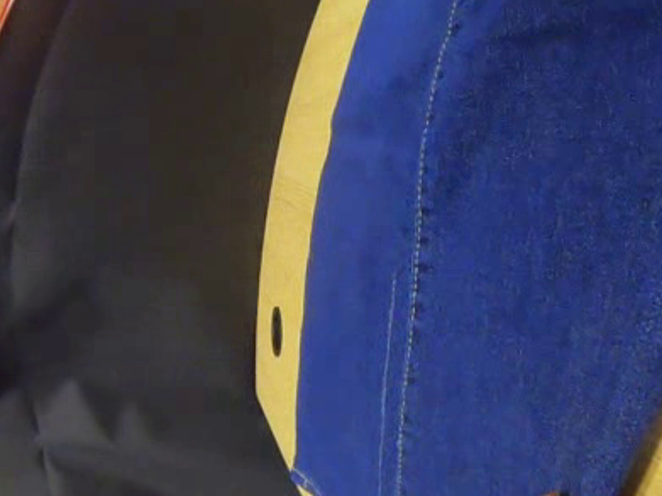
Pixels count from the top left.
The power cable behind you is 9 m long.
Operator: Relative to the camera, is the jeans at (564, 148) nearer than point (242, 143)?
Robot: Yes
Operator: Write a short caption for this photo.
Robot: Blue denim with a pale stitched seam lies beside a curved tan strip and dark fabric.
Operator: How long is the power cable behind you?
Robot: The power cable is 9 m long.
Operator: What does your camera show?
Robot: A close view shows blue denim on the right, a tan strip with a dark oval mark in the middle, and a smooth black material on the left.
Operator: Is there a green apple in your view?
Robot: No, there isn't one.
